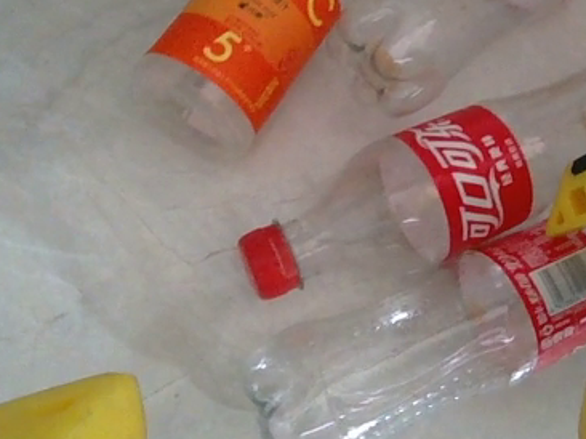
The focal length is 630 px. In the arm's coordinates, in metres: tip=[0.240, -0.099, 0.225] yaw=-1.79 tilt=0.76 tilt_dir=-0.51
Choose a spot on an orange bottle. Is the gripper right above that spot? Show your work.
Orange bottle: at (248, 23)
Going straight down, the gripper lands at: (243, 363)
Error right in the image ≈ -0.008 m
Error up in the image ≈ 0.136 m
Image right, in the arm's axes = (cos(yaw), sin(yaw)) = (cos(-1.79), sin(-1.79)) = (-0.217, -0.976)
Image up, in the arm's axes = (-sin(yaw), cos(yaw)) = (0.976, -0.217)
Move = error right × image right + error up × image up = -0.008 × (-0.217, -0.976) + 0.136 × (0.976, -0.217) = (0.134, -0.022) m
New position = tip + move = (0.240, -0.099) + (0.134, -0.022) = (0.374, -0.121) m
Distance to move = √(0.134² + (-0.022)²) = 0.136 m
Lined up (within 0.02 m)? 0.136 ≥ 0.02, so no
